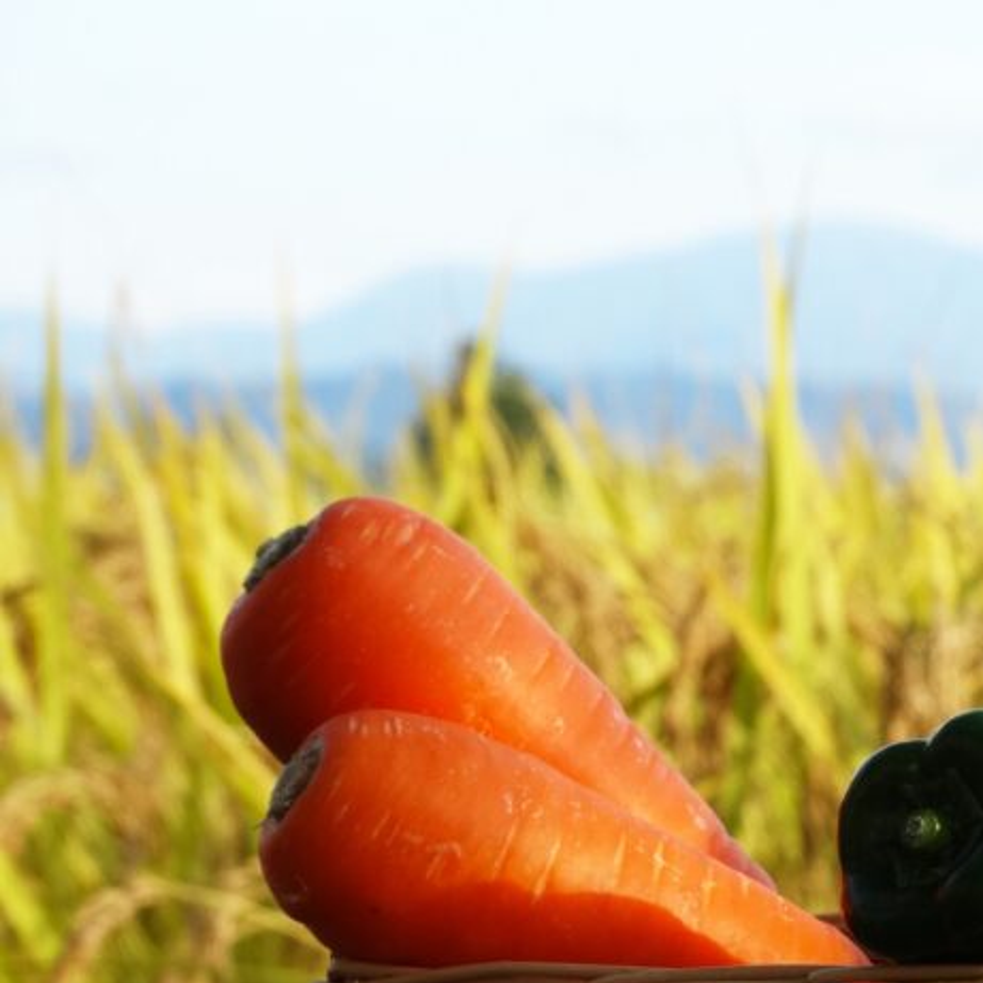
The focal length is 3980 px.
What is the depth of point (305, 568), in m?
0.821
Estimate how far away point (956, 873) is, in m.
0.729
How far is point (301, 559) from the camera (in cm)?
82.4
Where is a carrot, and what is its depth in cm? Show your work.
Pixel: (502, 860)
Endpoints: (271, 804), (864, 958)
Apparent span = sqrt((864 - 271)^2 + (958 - 804)^2) = 613 px
Real span: about 11.9 cm
Distance from the camera = focal length * real span / apparent span = 3980 * 11.9 / 613 = 77.3 cm
